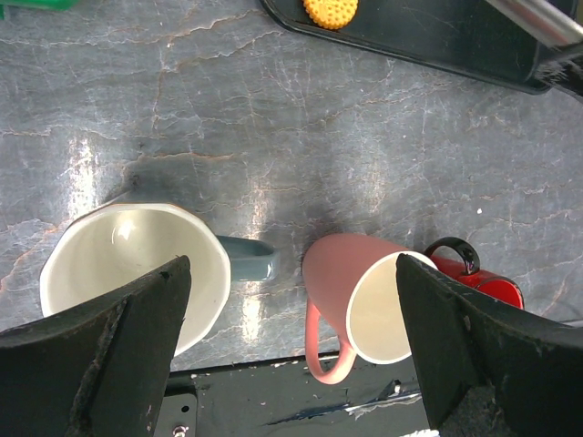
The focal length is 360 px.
Looking through the wrist camera, on which side of the gripper would you not find the pink mug at (364, 300): left or right? Answer: left
Suppose the image is cut in two down the middle and only the left piece is saved. Is the whitish mug at (137, 264) in the saved piece? Answer: yes
If I want to set a napkin beside the pink mug at (364, 300) on the side facing the whitish mug at (137, 264), which side of the pink mug at (364, 300) is that in the image, right or left? Answer: left
